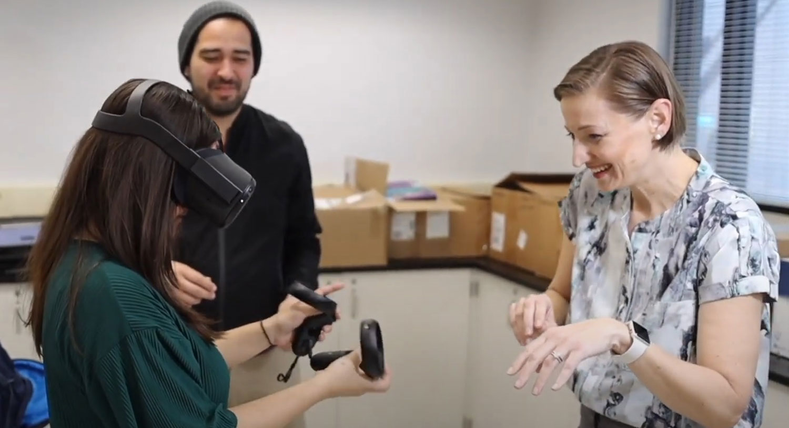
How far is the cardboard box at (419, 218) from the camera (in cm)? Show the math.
Endpoints: (390, 209), (464, 209)
Physical size ≈ 31.3 cm
Size in the image = 464 − 390 = 74 px
Focal length ≈ 730 px
Distance from the camera = focal length × physical size ÷ size in the image = 730 × 31.3 ÷ 74 = 308.8 cm
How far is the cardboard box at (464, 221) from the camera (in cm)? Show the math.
Endpoints: (464, 185), (464, 257)
Physical size ≈ 31.1 cm
Size in the image = 257 − 185 = 72 px
Distance from the camera = focal length × physical size ÷ size in the image = 730 × 31.1 ÷ 72 = 315.3 cm
